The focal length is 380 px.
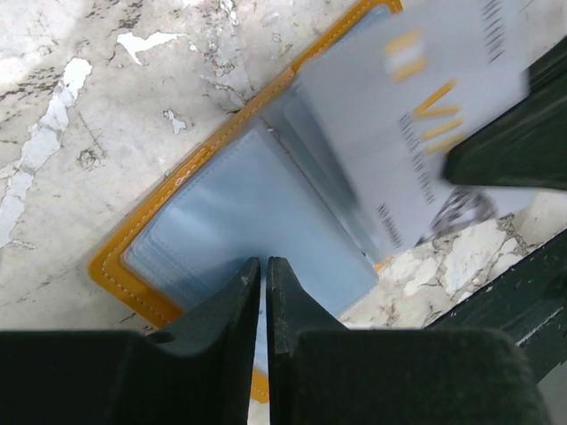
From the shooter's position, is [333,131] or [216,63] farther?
[216,63]

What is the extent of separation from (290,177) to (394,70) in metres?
0.056

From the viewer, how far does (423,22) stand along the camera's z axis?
0.313 ft

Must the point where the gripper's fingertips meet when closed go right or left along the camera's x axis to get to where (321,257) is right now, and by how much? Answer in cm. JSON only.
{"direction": "right", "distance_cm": 2.3}

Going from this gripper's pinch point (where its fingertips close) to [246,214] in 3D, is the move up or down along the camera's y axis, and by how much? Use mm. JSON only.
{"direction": "up", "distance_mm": 20}

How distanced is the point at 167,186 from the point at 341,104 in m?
0.064

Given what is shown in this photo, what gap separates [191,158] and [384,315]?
13.3cm

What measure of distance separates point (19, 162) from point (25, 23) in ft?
0.126

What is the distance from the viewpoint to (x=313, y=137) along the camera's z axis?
0.478 ft

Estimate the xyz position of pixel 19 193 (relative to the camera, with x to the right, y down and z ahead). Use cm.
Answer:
(-7.8, -0.6, 11.3)

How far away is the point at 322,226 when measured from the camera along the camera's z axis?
0.514 feet

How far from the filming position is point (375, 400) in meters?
0.030

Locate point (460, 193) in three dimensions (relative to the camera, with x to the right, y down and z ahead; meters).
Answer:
(0.060, -0.006, 0.129)

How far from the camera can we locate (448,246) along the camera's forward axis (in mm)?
219

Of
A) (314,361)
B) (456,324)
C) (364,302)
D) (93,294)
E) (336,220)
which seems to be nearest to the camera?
(314,361)

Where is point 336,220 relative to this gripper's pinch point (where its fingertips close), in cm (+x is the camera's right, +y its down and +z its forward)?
(3.0, -1.7, 1.4)

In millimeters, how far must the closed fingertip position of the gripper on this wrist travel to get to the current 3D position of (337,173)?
47

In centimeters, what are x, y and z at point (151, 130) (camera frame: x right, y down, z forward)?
(-4.4, -2.7, 12.7)

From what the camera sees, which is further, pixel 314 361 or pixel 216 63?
pixel 216 63

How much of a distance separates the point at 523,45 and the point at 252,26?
85 millimetres

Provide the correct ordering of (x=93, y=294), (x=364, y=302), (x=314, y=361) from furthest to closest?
1. (x=364, y=302)
2. (x=93, y=294)
3. (x=314, y=361)

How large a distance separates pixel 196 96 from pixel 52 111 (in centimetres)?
4.4

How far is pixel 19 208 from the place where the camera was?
11.4 centimetres

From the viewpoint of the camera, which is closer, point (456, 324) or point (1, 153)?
point (1, 153)

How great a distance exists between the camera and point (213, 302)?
0.314 feet

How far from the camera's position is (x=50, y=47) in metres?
0.109

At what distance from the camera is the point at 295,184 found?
147mm
